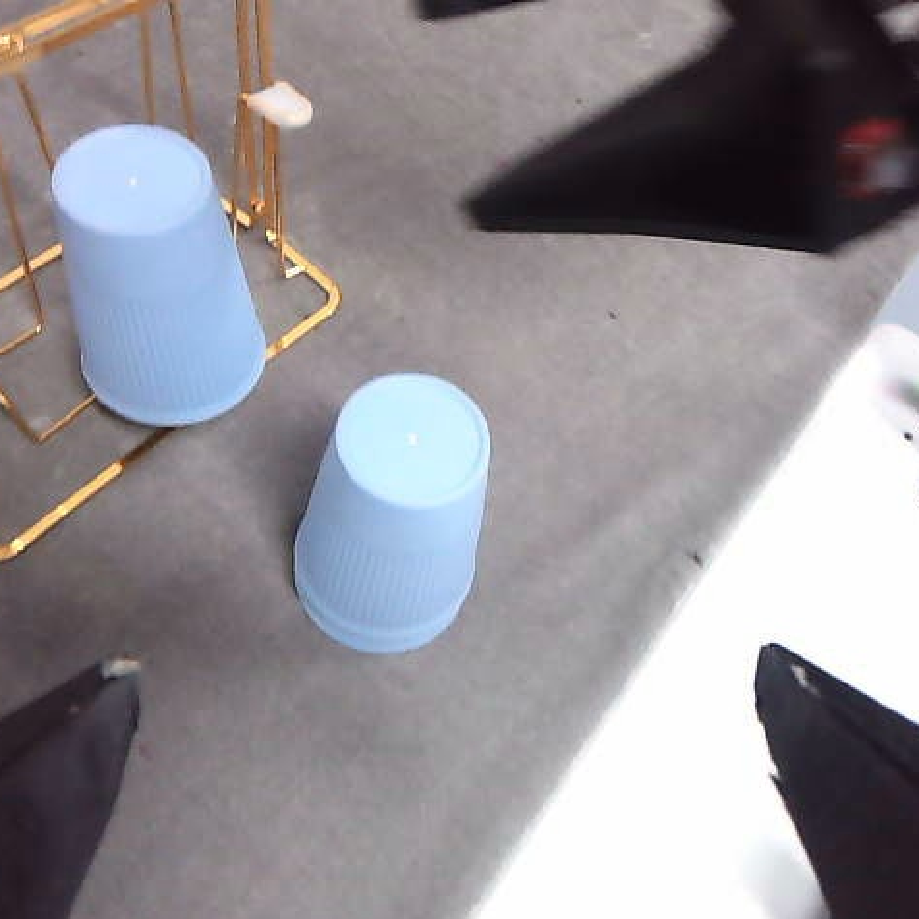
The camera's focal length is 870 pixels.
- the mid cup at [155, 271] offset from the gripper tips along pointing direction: 22.8cm
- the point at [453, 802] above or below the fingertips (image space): below
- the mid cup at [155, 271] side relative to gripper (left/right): left
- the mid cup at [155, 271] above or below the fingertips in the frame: above
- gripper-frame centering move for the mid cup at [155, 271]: left: 11.1cm, up: 2.4cm
